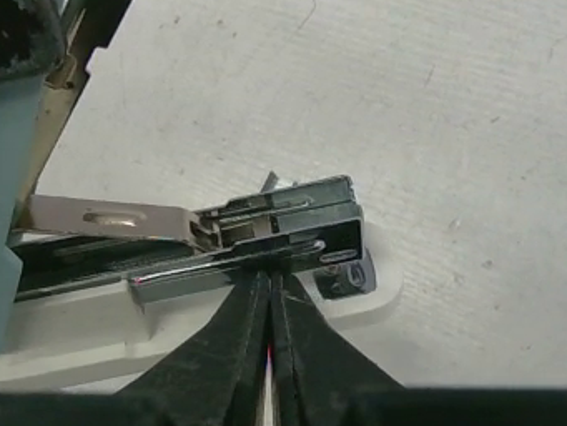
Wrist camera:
The spot at x=42, y=336 appears at a camera distance of 14.4cm.
The spot at x=330, y=19 and the spot at x=167, y=380 differ in depth, and the closer of them is the spot at x=167, y=380.
The segment joining the spot at x=434, y=87 and the spot at x=330, y=19 has a length of 6.2cm.
In camera coordinates, the spot at x=305, y=158 has a depth of 30.2cm.
The distance from the camera to the spot at x=434, y=87 exceeds that to the spot at x=509, y=398 by 26.2cm.
The depth of the spot at x=65, y=212 is 13.2cm.
